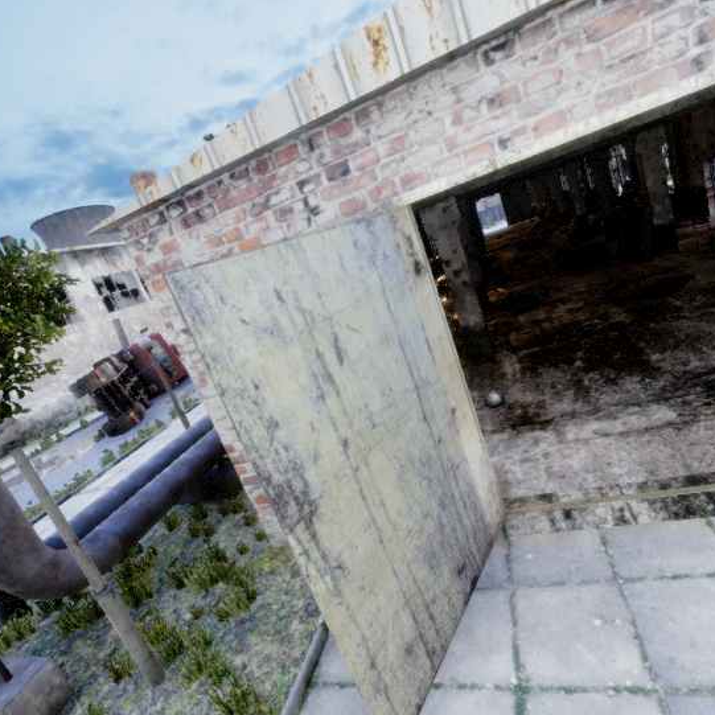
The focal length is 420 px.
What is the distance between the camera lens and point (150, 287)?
217 inches

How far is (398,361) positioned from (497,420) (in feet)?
14.4

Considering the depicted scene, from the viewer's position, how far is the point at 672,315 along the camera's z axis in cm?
908

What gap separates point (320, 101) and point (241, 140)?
3.03ft

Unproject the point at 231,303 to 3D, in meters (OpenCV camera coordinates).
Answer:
(-0.76, -0.33, 2.55)

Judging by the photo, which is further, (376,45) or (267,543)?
(267,543)

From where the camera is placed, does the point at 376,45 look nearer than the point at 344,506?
No

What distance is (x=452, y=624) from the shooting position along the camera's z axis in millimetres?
3984

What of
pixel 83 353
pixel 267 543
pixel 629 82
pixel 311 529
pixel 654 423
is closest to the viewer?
pixel 311 529

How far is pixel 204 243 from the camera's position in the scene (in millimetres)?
5099

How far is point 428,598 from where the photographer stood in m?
3.74

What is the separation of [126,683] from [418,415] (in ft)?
15.6

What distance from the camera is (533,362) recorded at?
9.32 m

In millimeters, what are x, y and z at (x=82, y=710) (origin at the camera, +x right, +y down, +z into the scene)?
(-3135, 4022, 4881)

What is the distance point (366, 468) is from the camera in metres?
3.31

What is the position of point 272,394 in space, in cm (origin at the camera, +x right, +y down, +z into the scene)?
(-54, 23, 271)

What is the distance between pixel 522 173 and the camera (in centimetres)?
1399

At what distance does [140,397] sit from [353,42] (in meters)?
20.4

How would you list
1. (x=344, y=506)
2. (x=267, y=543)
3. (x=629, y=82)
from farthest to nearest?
(x=267, y=543) → (x=629, y=82) → (x=344, y=506)

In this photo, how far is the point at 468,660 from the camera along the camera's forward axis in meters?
3.84

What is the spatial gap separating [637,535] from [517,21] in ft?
16.5

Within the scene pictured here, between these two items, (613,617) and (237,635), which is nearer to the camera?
(613,617)

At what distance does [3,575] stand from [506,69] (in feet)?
24.8
